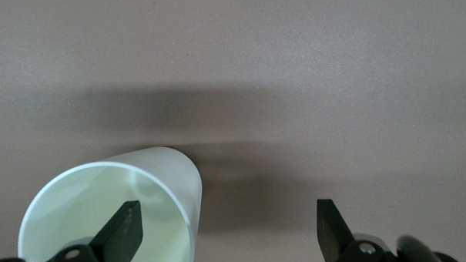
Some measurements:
Which side would I find the cup located at (75,203) on relative to my fingers, left or right? Reply in plain English.
Aligning the TCP with the cup located at (75,203) requires a shift to the left.
